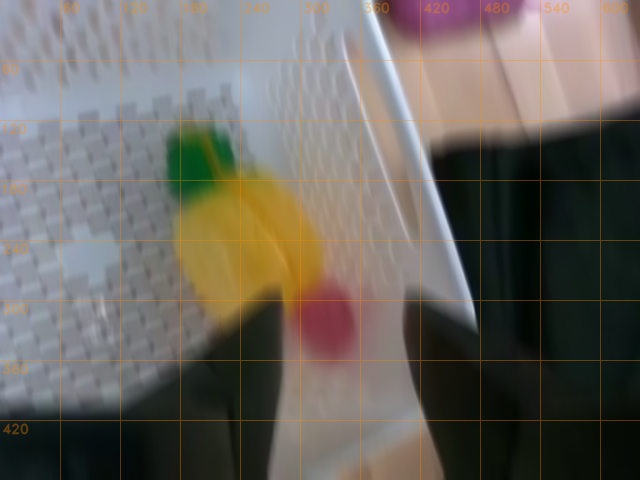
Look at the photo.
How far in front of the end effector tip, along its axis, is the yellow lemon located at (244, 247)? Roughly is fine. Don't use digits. Two inches
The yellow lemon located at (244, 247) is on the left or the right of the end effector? Left
